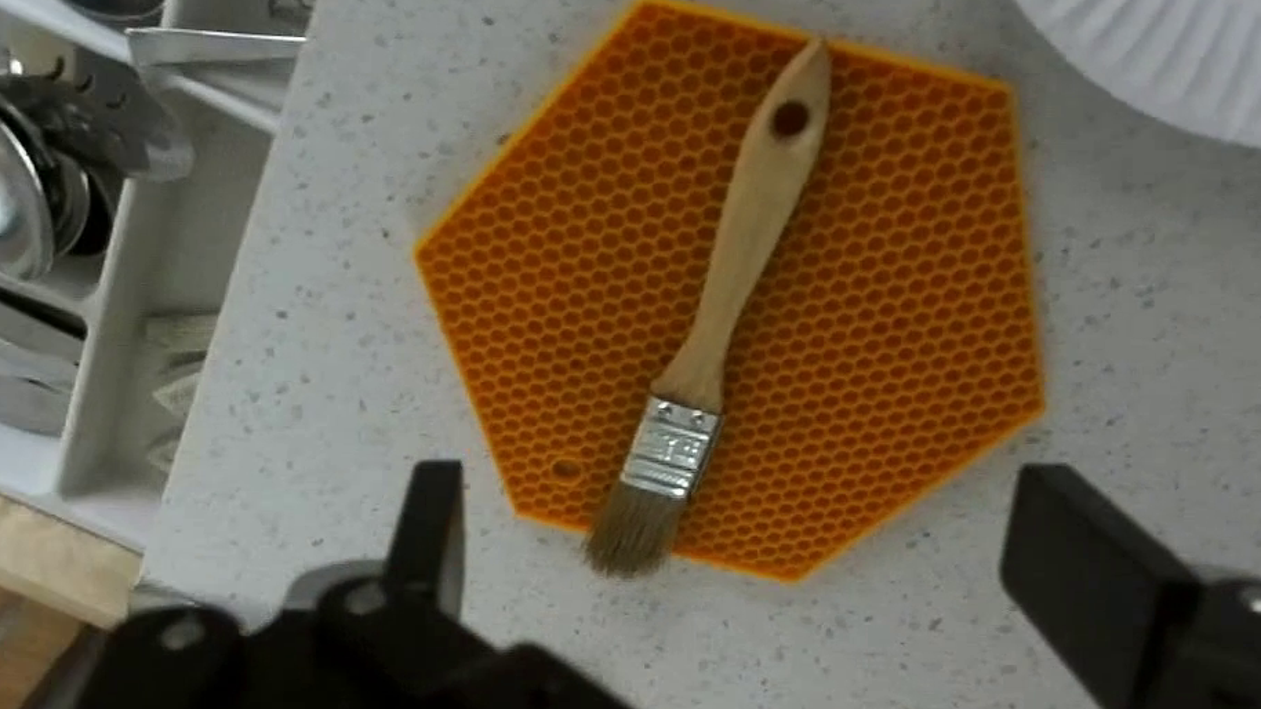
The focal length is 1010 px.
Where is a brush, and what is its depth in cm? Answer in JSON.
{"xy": [785, 135], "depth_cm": 26.1}
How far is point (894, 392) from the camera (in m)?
0.298
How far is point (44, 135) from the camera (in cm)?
43.1
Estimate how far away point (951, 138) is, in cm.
26.0
